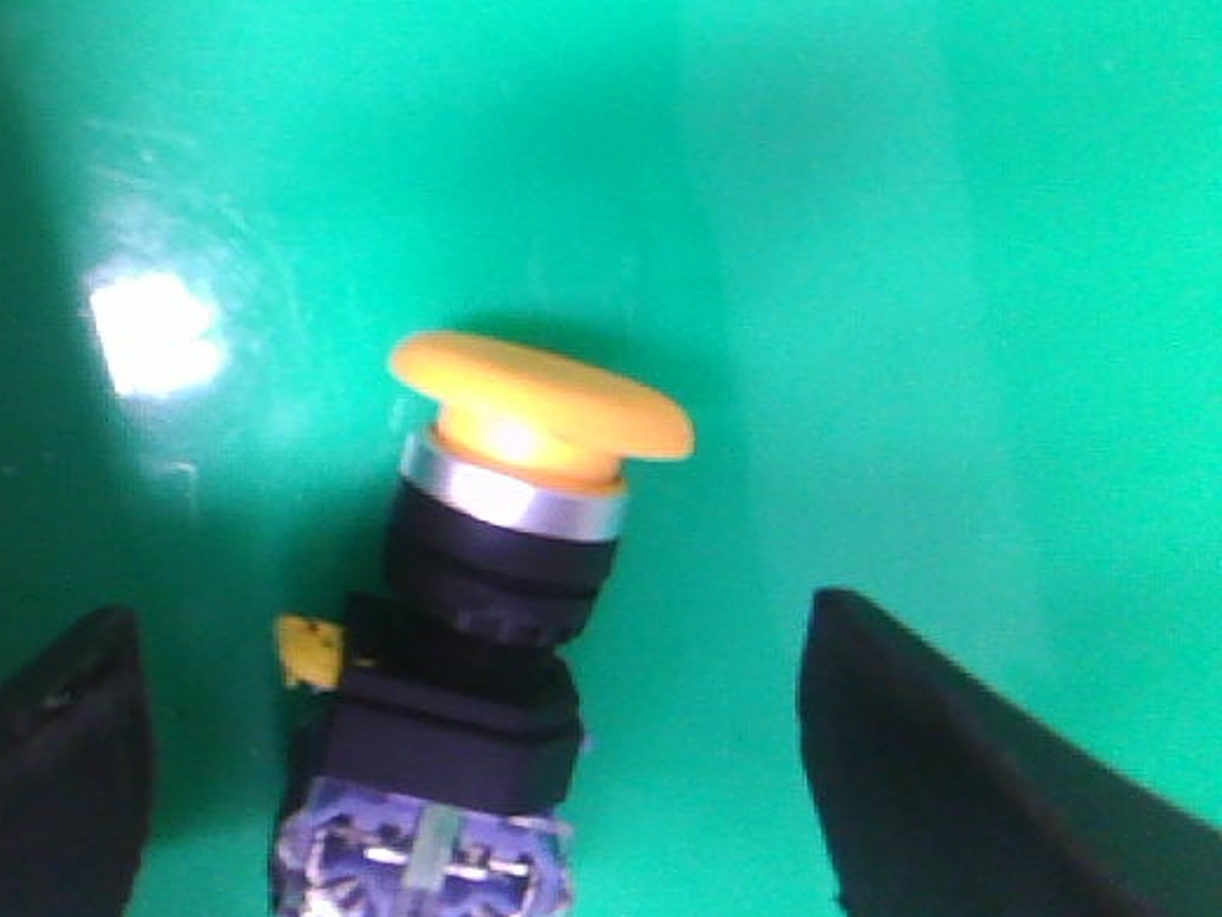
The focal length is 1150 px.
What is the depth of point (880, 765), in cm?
9.7
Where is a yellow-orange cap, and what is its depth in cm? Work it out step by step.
Position in the image: (557, 420)
Opposite edges: (393, 367), (669, 459)
Size in the image = √((669 - 393)² + (459 - 367)²) = 291 px
Actual size ≈ 3.1 cm
Distance from the camera = focal length × actual size / size in the image = 1150 × 3.1 / 291 = 12.3 cm
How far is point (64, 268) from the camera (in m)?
0.127
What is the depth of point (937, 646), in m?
0.149
